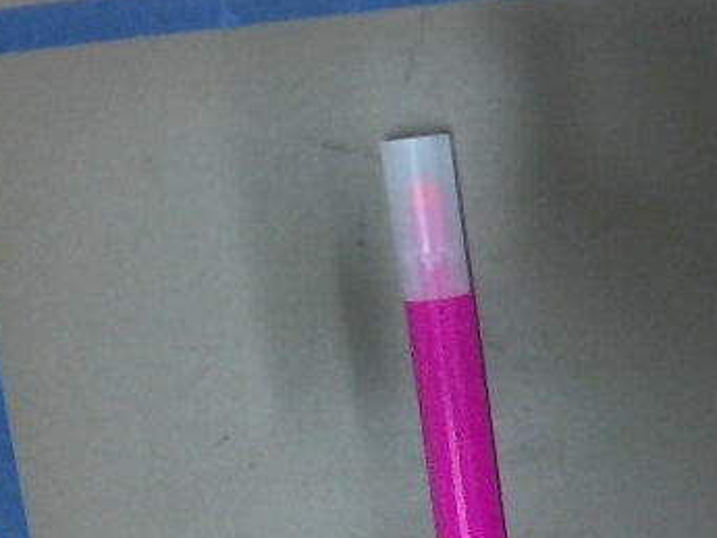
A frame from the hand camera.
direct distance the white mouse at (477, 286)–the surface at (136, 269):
Not in frame.
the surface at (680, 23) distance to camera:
19.0 cm.
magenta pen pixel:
(462, 489)
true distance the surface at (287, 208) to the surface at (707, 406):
10.0 cm.
